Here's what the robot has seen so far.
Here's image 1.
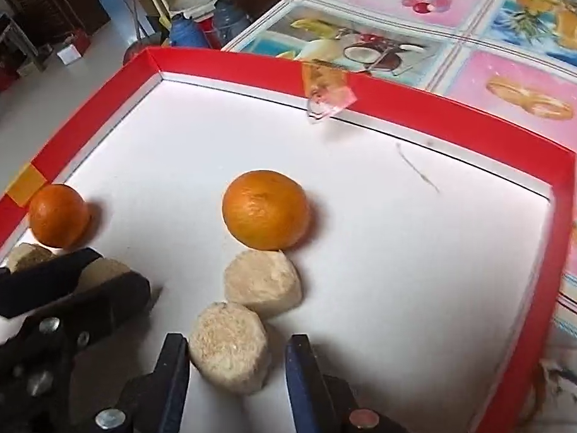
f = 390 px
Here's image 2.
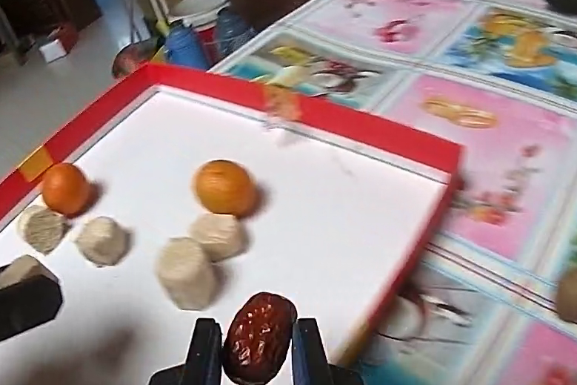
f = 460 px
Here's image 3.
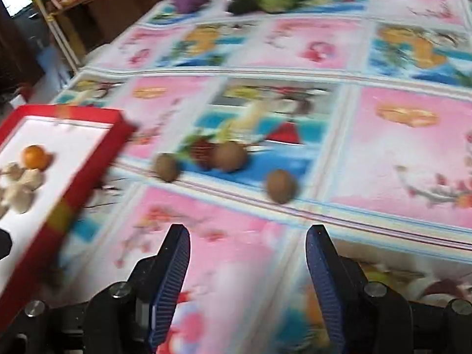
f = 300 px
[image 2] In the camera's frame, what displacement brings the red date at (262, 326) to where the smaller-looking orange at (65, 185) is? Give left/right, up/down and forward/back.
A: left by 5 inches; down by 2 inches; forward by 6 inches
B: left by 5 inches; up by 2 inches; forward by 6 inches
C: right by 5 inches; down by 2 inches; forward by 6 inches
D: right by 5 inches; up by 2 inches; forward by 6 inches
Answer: B
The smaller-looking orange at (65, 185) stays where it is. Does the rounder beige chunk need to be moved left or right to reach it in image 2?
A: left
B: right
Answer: A
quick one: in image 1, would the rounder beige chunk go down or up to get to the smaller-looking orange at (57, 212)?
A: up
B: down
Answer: A
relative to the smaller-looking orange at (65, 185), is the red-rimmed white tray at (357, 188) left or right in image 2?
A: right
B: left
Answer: A
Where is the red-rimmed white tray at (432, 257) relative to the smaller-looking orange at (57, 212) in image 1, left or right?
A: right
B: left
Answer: A
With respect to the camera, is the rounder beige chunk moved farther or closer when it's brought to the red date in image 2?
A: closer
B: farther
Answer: A
